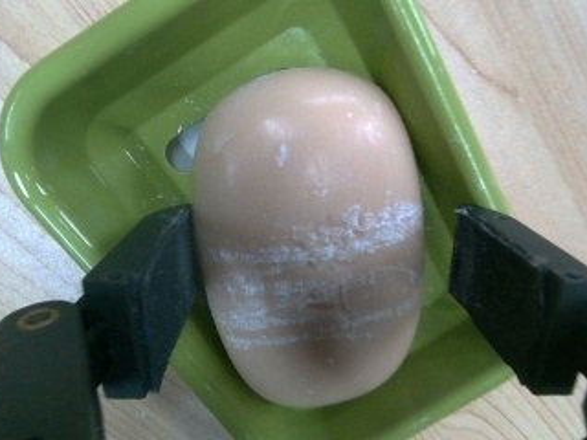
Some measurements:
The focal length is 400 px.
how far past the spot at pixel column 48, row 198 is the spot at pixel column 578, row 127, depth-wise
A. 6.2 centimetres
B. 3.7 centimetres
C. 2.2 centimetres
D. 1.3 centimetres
B
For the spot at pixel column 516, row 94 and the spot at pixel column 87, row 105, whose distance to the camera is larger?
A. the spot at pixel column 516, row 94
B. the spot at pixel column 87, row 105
A
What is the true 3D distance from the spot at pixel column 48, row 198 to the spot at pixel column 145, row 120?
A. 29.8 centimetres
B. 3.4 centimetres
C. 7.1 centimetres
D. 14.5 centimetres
B
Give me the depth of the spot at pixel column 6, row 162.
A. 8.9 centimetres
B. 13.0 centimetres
A
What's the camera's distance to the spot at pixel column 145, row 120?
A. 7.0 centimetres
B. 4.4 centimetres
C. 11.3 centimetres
C
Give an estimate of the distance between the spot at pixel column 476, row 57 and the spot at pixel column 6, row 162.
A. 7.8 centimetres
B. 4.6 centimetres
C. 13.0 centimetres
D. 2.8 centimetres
C
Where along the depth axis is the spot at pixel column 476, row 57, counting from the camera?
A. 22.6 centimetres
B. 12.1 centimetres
B
